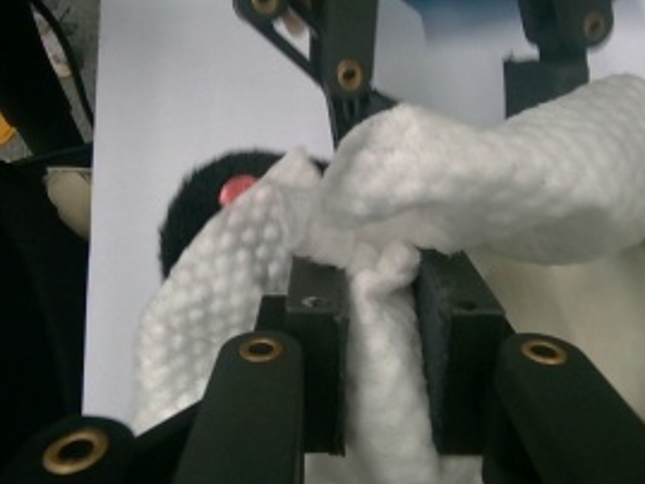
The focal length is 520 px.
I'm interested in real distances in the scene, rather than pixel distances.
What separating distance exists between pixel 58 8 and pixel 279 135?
4.236 ft

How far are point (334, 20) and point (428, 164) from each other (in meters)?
0.045

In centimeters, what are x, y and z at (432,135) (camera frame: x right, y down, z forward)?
(1.6, -1.6, 7.6)

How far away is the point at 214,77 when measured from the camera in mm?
271

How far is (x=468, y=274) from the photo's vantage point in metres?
0.083

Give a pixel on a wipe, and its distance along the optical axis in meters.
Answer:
(480,197), 0.078 meters

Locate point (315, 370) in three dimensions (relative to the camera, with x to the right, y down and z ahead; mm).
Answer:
(-1, 19, 76)

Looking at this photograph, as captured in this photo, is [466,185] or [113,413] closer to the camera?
[466,185]

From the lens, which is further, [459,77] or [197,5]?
[197,5]

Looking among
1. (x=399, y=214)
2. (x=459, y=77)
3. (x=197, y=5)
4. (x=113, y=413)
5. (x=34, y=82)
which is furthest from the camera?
(x=34, y=82)

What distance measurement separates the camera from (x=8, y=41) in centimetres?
42.5

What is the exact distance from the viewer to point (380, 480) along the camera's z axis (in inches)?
3.24

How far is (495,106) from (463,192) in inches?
7.49

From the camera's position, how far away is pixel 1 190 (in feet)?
1.110

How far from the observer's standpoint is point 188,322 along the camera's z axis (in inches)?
3.84

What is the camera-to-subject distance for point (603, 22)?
0.115m

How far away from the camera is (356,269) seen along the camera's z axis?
88mm

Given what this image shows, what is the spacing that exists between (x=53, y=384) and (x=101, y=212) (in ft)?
0.373
